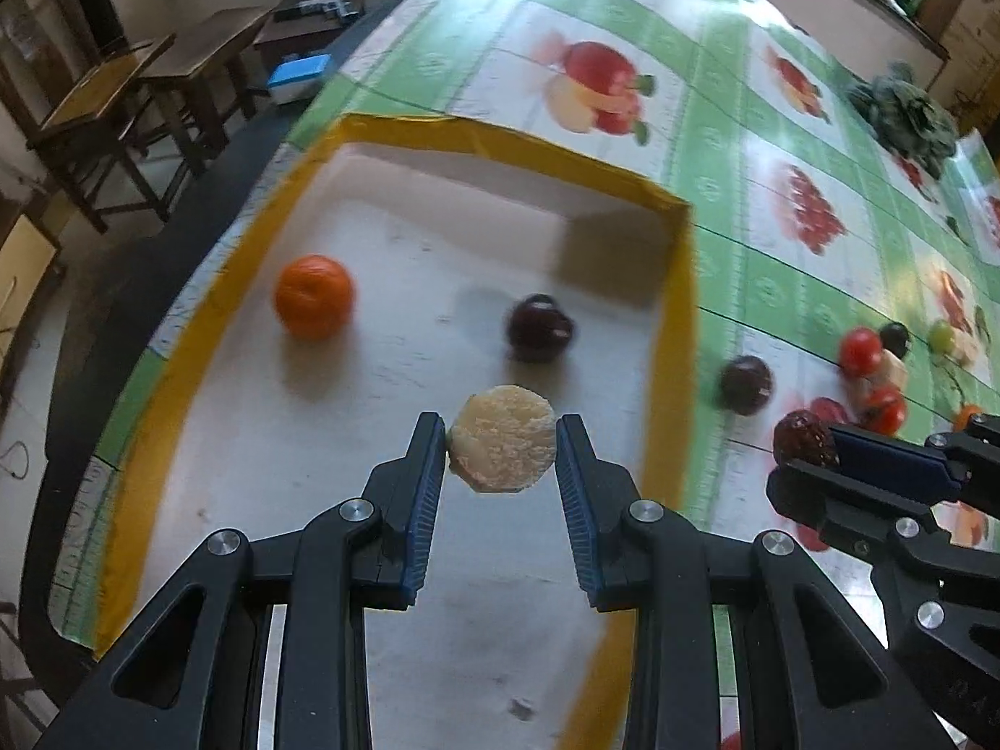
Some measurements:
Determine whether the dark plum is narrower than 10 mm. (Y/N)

N

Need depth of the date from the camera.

roughly 106 mm

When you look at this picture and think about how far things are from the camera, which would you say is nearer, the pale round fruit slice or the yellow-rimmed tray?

the pale round fruit slice

